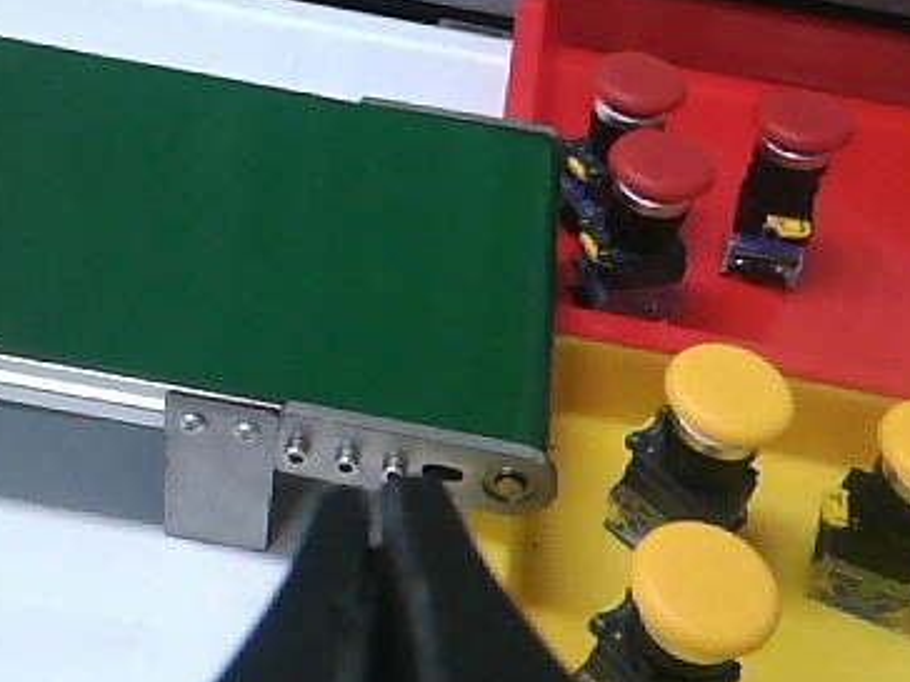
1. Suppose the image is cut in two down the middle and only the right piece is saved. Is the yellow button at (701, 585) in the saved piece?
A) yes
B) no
A
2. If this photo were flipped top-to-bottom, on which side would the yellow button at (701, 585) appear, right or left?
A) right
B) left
A
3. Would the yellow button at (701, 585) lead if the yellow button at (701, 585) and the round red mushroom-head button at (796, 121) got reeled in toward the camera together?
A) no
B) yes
B
